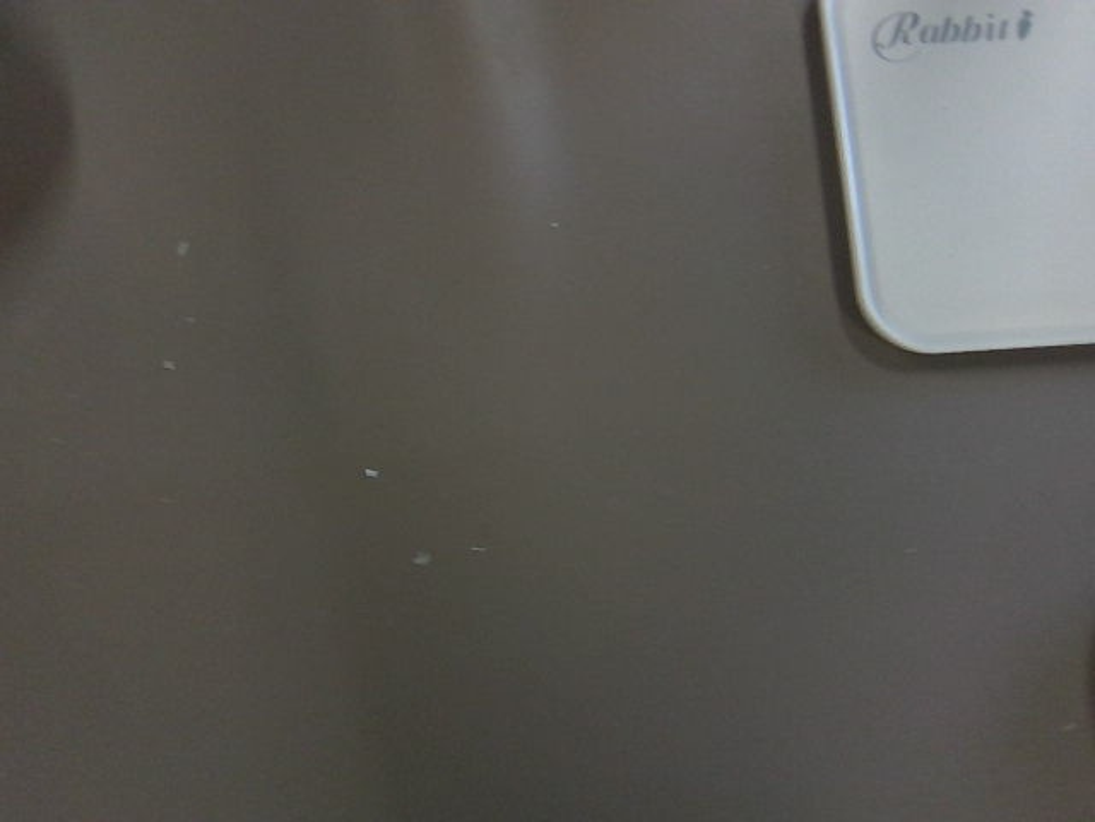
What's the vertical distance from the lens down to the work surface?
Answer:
0.381 m
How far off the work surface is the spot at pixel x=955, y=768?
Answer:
0.000 m
